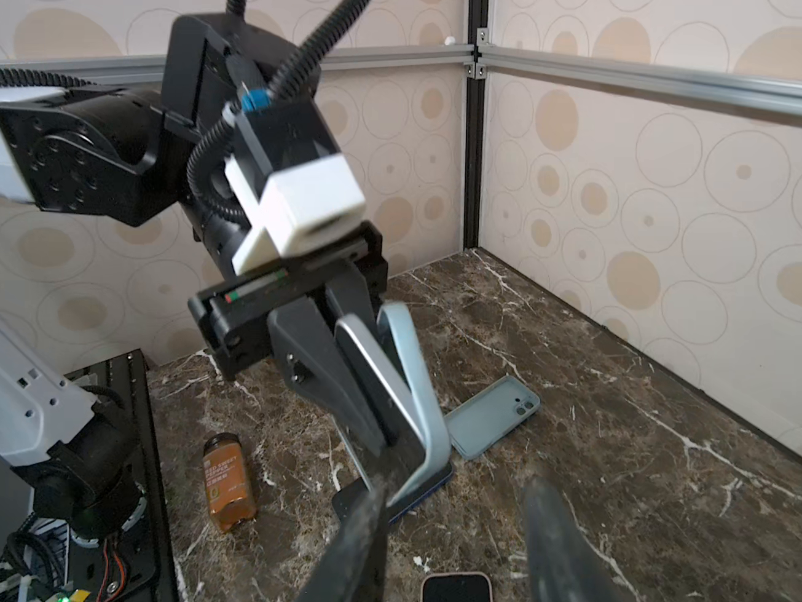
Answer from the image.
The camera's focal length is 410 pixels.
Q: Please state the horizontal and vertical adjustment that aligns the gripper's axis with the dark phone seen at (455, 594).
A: Needs 1 millimetre to the right and 380 millimetres down to point at the dark phone seen at (455, 594).
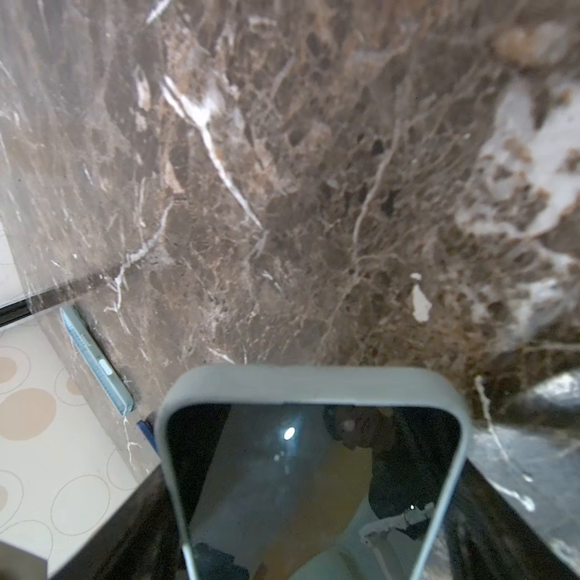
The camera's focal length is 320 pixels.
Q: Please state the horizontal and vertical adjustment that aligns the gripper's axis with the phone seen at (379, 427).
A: Needs 17 millimetres to the right and 25 millimetres up to point at the phone.
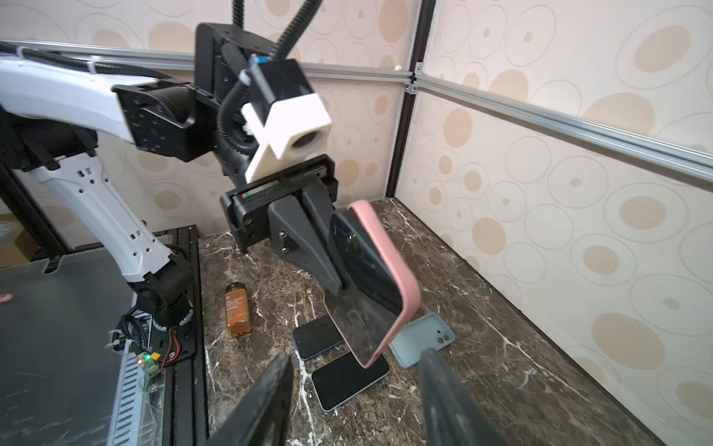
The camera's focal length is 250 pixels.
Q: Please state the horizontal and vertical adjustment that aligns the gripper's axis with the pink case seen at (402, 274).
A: Needs 25 millimetres to the right and 6 millimetres up to point at the pink case.
